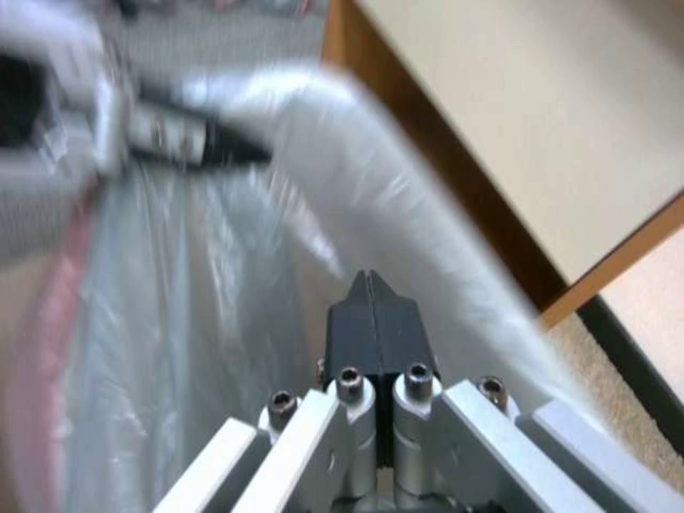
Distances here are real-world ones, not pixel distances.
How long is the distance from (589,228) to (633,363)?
1.584ft

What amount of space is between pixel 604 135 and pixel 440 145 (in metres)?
0.393

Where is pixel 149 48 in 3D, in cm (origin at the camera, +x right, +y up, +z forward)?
(-36.4, 29.8, 65.2)

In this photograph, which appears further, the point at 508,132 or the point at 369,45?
the point at 369,45

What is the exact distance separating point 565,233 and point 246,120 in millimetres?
261

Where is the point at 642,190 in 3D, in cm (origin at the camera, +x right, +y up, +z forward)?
(20.2, 3.4, 23.3)

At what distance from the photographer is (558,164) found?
0.274 metres

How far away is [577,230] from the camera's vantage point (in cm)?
27.6

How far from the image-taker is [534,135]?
284 millimetres

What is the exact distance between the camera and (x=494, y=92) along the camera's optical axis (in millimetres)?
303

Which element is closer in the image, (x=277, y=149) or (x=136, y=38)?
(x=277, y=149)

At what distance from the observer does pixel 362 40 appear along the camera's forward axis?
52.1 cm

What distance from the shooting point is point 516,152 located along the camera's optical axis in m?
0.302

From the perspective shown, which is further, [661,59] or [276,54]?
[276,54]

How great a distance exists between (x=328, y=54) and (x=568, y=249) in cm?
36.9

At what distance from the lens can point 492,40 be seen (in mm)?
291

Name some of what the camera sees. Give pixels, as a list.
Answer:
- bag (385, 171)

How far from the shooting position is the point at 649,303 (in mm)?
557
